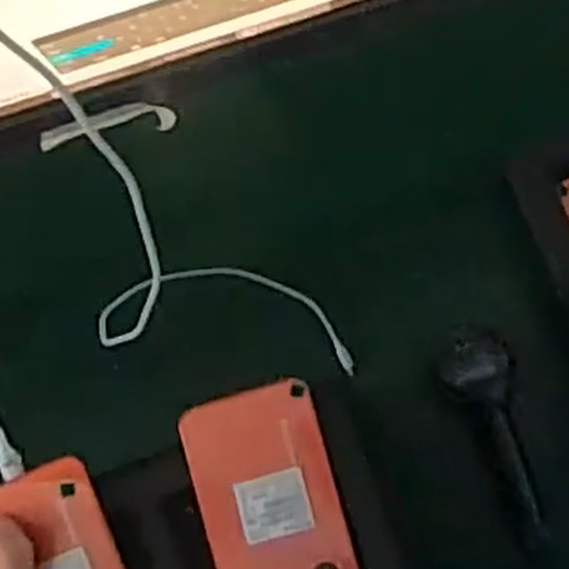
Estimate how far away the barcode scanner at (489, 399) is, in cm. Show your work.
Endpoints: (440, 350), (546, 537)
True size ≈ 17.2 cm
Size in pixels = √((546 - 440)² + (537 - 350)²) = 215 px
Focal length ≈ 930 px
Depth = focal length × true size / size in pixels = 930 × 17.2 / 215 = 74.4 cm
